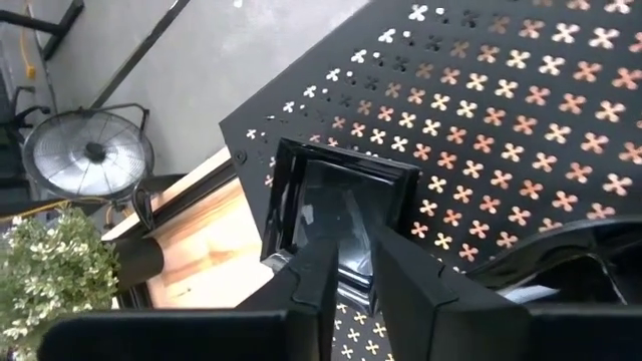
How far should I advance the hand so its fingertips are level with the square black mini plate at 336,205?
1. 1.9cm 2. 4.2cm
2
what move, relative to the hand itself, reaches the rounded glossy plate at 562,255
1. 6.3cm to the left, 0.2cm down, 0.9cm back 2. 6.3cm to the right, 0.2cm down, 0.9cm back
2
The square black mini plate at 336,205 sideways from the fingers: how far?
0.7cm to the left
